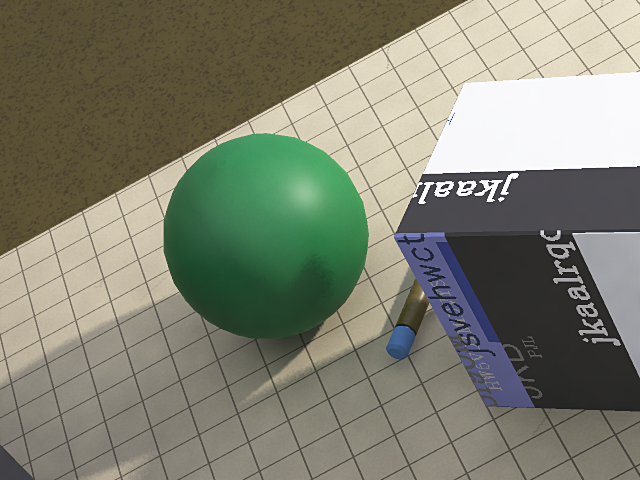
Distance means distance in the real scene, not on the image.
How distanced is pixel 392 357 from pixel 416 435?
0.121 feet

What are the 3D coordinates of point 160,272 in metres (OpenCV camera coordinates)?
(-0.058, 0.012, 0.730)

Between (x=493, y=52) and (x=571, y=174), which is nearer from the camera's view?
(x=571, y=174)

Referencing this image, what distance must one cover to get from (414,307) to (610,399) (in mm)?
86

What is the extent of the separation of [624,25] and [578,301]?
0.189m

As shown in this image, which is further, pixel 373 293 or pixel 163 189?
pixel 163 189

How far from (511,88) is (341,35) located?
165.6 cm

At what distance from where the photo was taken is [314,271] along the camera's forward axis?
0.636m

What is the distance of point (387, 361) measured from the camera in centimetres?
64.8

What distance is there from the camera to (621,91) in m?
0.571

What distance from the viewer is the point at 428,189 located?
57.6cm

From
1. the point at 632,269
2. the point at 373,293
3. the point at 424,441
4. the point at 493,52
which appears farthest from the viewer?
the point at 493,52

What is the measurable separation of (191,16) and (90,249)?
1661 mm

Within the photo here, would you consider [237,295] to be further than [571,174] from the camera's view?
Yes

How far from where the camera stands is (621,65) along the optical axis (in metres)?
0.705

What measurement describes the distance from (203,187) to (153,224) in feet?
0.379

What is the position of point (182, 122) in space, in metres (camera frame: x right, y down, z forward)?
(-0.153, -0.131, 2.247)

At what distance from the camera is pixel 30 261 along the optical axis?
768 mm

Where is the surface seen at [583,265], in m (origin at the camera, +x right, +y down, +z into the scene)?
(0.071, 0.007, 0.547)

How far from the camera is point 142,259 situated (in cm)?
74.0

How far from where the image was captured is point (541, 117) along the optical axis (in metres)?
0.578

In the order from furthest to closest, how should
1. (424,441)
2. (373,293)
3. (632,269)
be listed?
(373,293)
(424,441)
(632,269)

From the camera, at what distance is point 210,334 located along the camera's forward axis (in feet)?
2.276
